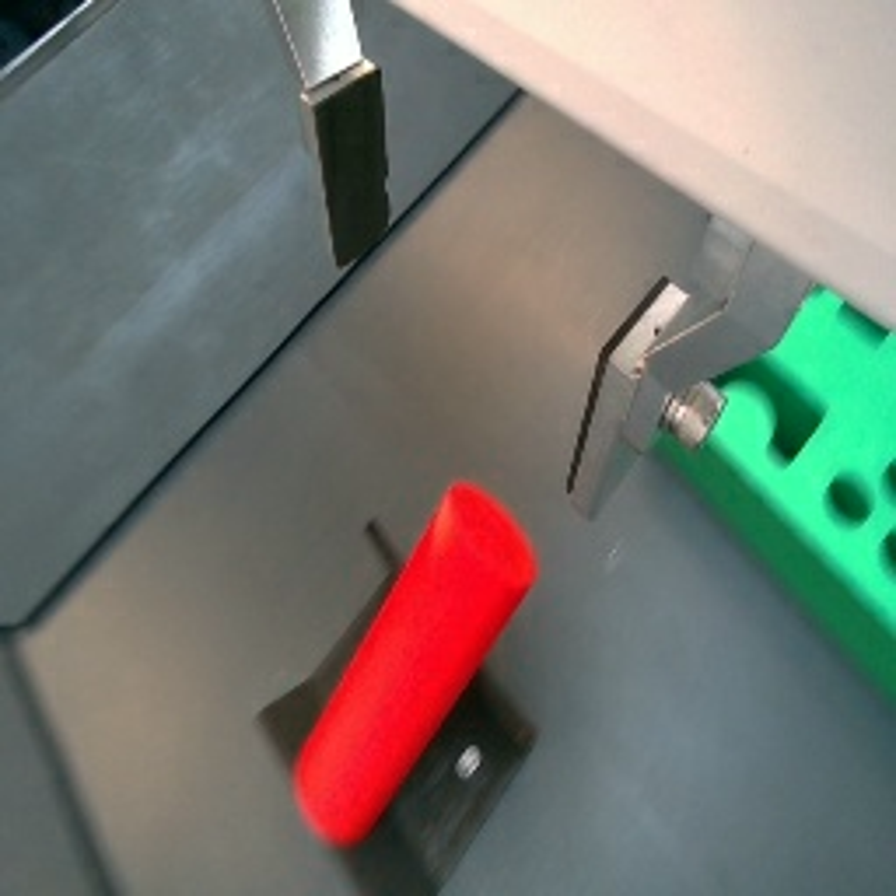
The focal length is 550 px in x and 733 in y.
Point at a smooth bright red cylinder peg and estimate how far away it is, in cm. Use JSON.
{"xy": [470, 568], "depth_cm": 23.0}
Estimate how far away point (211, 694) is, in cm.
35.6
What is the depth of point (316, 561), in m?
0.38
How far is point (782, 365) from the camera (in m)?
0.33
